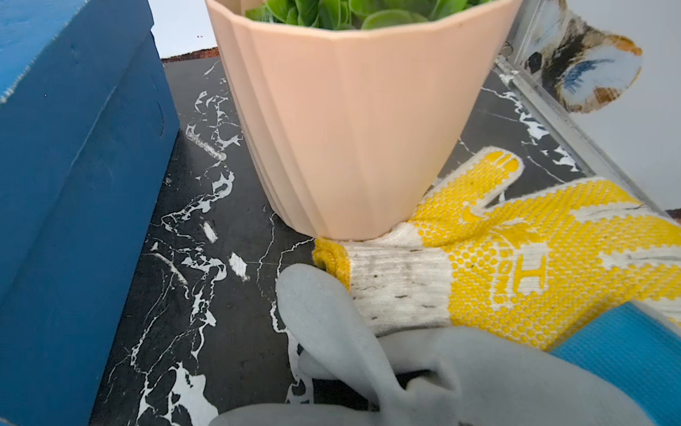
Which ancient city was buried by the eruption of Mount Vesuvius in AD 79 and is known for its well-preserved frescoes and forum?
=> Pompeii
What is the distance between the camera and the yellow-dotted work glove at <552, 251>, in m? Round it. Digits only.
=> 0.20
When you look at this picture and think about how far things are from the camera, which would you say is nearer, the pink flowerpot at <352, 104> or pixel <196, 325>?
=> pink flowerpot at <352, 104>
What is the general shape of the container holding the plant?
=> Tapered, wider towards the top
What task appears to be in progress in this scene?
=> Unclear; possibly tidying gloves
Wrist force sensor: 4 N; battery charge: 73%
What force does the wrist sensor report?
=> 4 N
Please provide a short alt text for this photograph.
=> A potted plant stands beside work gloves and a blue box on a black surface with white veining.
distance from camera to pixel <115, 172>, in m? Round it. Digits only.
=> 0.18
